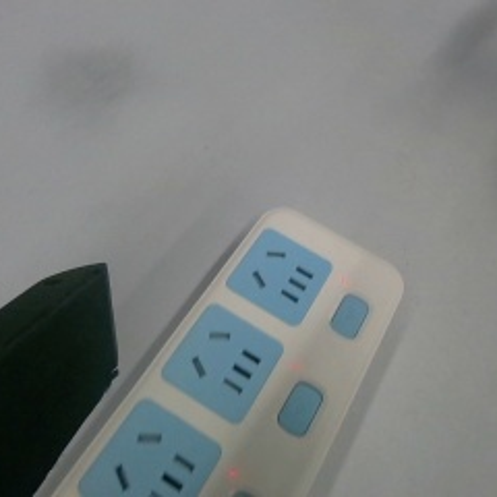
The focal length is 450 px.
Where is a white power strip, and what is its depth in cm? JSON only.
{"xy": [222, 427], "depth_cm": 15.8}
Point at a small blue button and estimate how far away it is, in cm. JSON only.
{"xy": [303, 404], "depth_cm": 16.5}
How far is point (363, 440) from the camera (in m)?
0.19
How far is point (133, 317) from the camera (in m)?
0.20
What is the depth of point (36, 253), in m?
0.21
